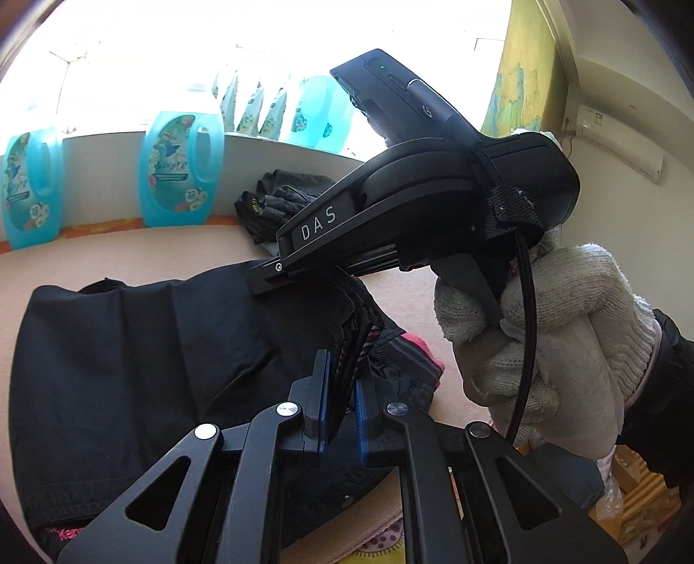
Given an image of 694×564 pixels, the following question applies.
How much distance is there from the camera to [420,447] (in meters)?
0.06

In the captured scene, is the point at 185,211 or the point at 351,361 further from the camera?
the point at 185,211

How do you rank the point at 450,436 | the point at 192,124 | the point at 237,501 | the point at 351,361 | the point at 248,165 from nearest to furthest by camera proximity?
the point at 237,501 → the point at 450,436 → the point at 351,361 → the point at 192,124 → the point at 248,165

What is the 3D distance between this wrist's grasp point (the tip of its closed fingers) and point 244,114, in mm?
587

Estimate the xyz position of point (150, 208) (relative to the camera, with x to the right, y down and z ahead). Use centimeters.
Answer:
(-31.1, -13.2, 33.5)

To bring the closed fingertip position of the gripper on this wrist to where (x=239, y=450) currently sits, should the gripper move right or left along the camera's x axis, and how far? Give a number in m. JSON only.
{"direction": "left", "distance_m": 0.027}

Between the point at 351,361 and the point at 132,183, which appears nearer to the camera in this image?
the point at 351,361

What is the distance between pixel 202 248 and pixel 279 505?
1.206 ft

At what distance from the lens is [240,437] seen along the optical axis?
62 millimetres

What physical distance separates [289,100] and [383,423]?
662 mm

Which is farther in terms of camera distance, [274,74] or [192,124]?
[274,74]

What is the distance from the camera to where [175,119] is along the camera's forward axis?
28.5cm

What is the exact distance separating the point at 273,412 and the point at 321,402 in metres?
0.01

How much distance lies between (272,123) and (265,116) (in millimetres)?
26

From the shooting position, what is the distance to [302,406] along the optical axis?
7.7cm

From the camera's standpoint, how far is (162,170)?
313mm

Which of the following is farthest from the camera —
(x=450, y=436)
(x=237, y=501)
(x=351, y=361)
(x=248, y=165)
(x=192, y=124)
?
(x=248, y=165)

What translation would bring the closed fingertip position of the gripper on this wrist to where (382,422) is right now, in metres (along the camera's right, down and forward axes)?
(0.012, 0.004, -0.060)

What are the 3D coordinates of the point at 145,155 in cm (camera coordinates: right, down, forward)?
(-29.9, -20.4, 28.3)

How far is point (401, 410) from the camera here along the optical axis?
0.07m

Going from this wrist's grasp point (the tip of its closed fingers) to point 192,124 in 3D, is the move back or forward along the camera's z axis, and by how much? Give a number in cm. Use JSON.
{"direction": "forward", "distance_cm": 16.9}

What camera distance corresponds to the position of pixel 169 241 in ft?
1.09

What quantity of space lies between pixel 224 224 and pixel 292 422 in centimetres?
42.8

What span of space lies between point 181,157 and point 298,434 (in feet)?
1.39

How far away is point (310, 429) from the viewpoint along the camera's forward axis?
2.67 inches

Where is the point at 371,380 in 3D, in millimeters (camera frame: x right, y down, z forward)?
(11, 33, 92)

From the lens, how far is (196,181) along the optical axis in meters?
0.35
